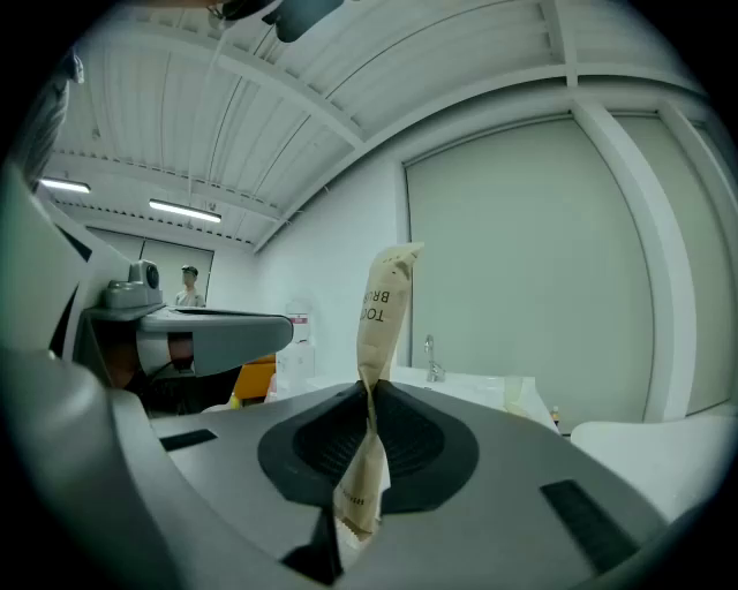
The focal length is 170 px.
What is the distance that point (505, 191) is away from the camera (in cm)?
87.3

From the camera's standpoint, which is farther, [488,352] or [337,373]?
[337,373]

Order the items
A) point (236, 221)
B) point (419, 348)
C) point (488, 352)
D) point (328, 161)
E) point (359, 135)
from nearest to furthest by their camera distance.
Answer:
point (488, 352)
point (419, 348)
point (359, 135)
point (328, 161)
point (236, 221)

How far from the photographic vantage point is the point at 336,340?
57.57 inches

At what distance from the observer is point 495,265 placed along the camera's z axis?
891 millimetres

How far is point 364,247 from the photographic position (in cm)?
138.7

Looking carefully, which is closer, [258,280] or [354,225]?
[354,225]

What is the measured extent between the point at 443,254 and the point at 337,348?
3.692 feet

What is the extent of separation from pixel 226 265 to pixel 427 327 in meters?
4.310

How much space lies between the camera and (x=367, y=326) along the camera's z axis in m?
0.105

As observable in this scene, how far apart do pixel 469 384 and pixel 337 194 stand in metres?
2.112

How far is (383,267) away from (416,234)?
1.291 m

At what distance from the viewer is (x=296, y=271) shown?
7.058ft

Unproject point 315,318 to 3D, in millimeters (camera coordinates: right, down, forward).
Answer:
(-562, 254, 1714)

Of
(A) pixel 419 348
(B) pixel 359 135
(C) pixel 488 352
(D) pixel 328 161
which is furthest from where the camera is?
(D) pixel 328 161

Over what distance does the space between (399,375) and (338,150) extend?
220.4cm

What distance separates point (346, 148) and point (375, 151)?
0.324m

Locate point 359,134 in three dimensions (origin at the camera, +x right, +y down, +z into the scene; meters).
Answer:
(-0.108, -1.513, 1.305)

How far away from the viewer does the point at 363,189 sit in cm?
152.1

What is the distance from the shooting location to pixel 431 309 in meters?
1.114

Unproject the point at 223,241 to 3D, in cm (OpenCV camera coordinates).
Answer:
(-339.0, -120.5, 321.0)

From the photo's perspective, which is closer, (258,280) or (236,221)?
(236,221)

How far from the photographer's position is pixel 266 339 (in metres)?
0.104
